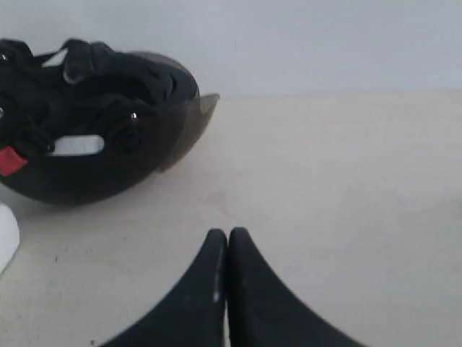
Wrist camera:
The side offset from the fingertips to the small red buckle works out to 20.0 cm to the left.
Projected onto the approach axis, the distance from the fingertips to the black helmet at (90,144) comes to 23.2 cm.
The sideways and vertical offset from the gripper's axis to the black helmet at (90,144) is 13.3 cm to the left and 3.8 cm down.
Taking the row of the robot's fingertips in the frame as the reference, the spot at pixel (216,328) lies below it.
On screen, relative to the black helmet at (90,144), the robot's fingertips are lower.
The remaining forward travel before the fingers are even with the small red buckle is 21.2 cm.
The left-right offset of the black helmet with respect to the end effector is 13.3 cm to the left.
